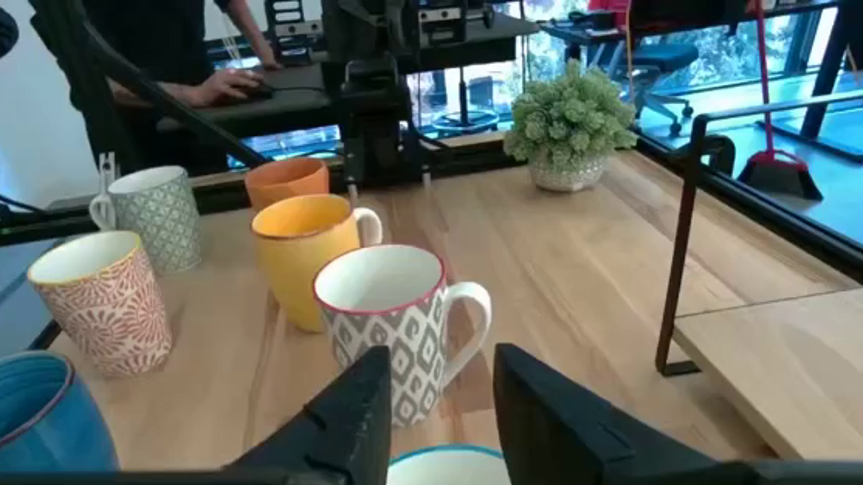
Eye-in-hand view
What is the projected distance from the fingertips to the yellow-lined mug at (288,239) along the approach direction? The yellow-lined mug at (288,239): 278 millimeters.
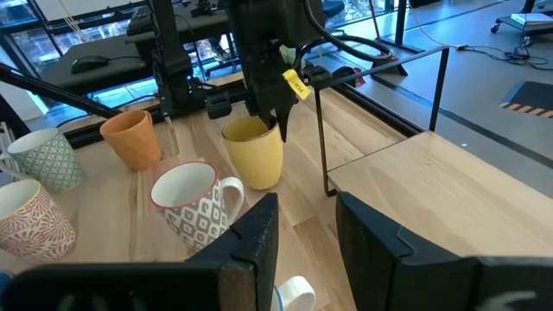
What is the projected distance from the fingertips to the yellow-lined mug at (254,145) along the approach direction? The yellow-lined mug at (254,145): 281 millimeters.
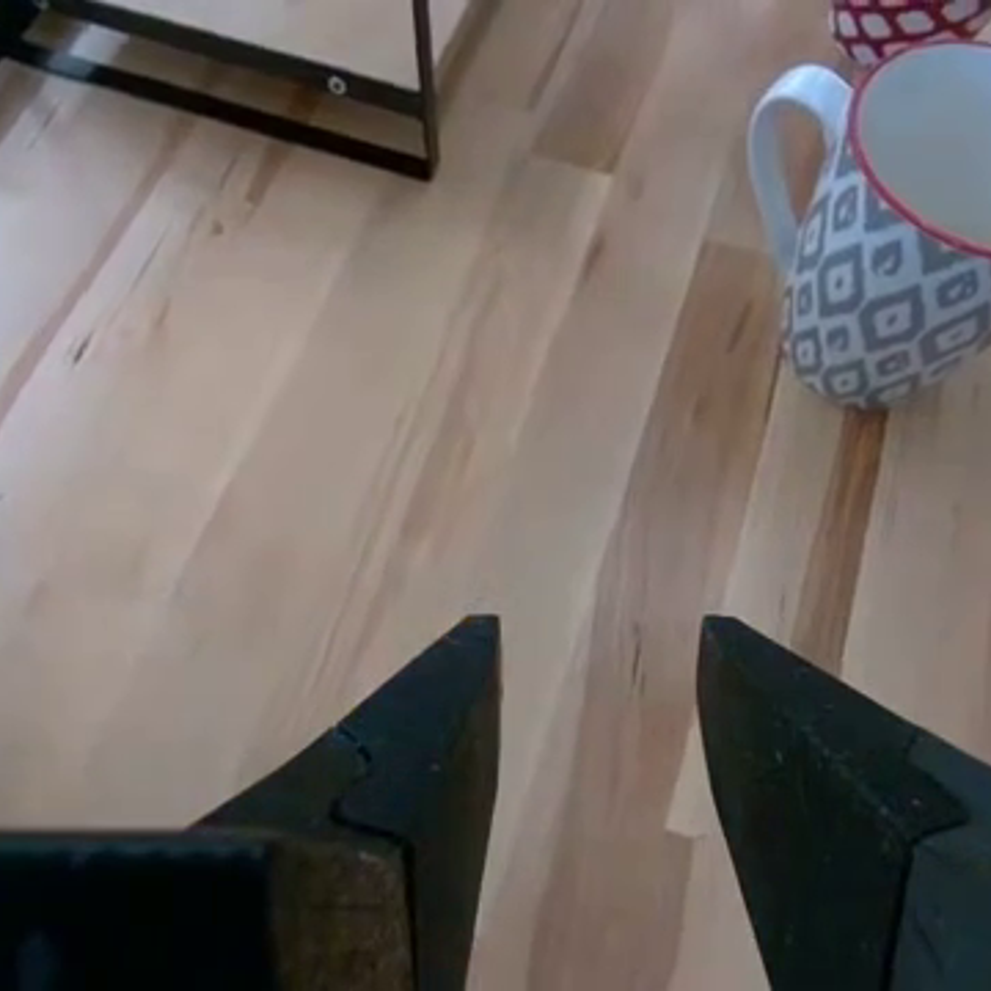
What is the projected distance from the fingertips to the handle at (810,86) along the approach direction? The handle at (810,86): 208 millimeters.
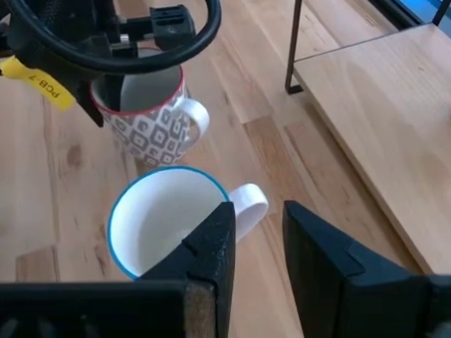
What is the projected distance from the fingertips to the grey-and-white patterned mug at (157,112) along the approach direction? The grey-and-white patterned mug at (157,112): 165 millimeters.
